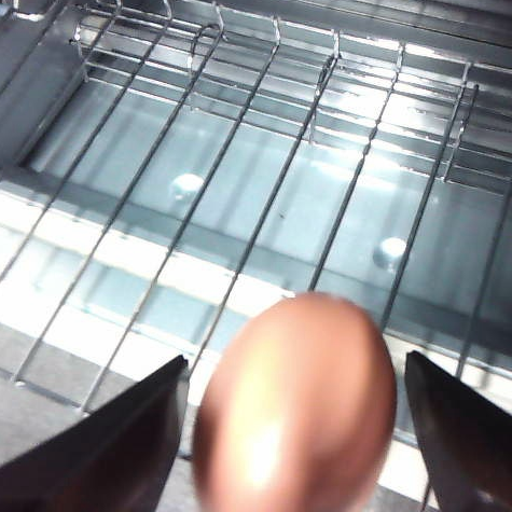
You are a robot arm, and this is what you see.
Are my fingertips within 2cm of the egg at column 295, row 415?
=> No.
